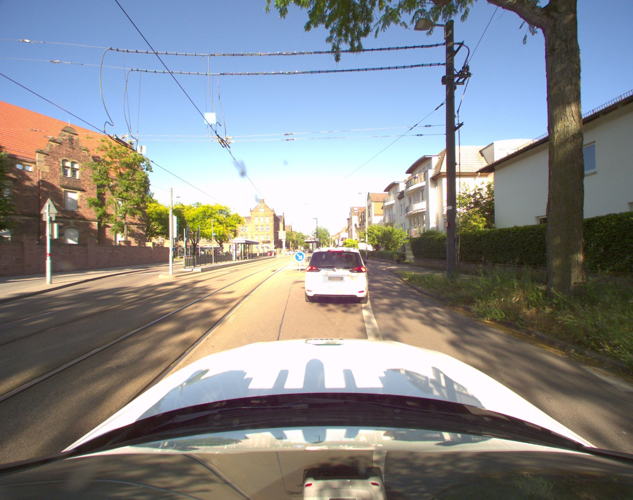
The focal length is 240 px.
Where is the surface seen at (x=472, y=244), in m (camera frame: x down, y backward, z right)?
(-0.20, -11.98, 7.69)

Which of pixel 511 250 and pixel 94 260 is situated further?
pixel 94 260

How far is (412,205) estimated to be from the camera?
2726 centimetres

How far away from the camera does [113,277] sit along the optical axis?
49.7 feet

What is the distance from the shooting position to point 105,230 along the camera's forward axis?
34.1m

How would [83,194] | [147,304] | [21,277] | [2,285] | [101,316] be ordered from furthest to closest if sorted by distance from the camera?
[83,194], [21,277], [2,285], [147,304], [101,316]

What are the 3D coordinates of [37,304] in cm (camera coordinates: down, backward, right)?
(172, -741, -887)

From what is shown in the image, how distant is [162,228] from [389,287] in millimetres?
60023

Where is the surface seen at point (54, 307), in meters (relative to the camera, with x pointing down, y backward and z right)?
(1.71, -7.01, -7.89)

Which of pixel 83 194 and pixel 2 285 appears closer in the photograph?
pixel 2 285

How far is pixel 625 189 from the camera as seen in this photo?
32.4 feet

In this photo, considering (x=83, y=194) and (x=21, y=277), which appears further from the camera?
(x=83, y=194)

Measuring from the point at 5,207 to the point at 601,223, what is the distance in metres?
30.5

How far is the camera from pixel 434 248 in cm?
1569

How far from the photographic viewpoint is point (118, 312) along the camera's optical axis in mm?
6248

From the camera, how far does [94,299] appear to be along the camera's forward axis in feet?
26.6

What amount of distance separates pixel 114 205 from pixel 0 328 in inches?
1277

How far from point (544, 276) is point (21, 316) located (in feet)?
40.7

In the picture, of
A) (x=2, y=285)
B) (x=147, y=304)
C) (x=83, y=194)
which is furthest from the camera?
(x=83, y=194)

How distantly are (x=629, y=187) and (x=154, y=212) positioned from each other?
219 ft

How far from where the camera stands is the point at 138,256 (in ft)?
88.7

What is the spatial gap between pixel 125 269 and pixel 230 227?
1455 inches

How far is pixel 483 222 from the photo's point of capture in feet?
55.4
